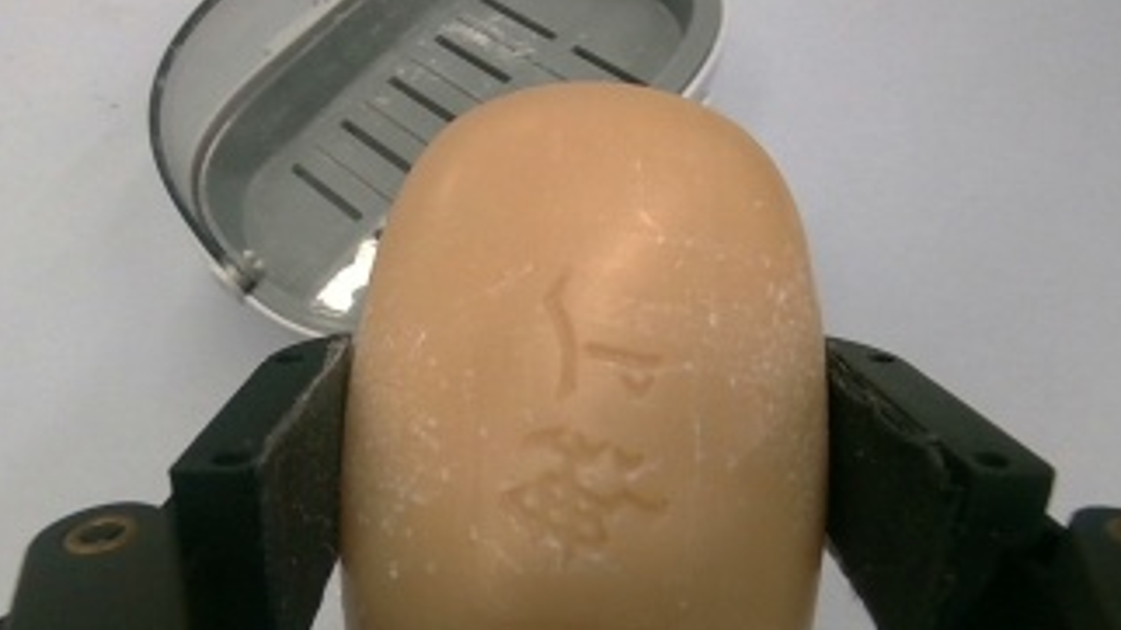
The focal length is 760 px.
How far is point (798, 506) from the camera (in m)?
0.088
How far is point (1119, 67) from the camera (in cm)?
22.5
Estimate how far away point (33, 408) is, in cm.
19.4
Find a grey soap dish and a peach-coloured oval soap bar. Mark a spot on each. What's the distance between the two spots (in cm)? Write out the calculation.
Grey soap dish: pixel (311, 81), depth ≈ 17.6 cm
Peach-coloured oval soap bar: pixel (586, 419), depth ≈ 7.9 cm
Offset across the image ≈ 9.6 cm
Depth offset = 17.6 - 7.9 = 9.7 cm
Straight-line distance = sqrt(offset across the image^2 + depth offset^2) = sqrt(9.6^2 + 9.7^2) = 13.6 cm
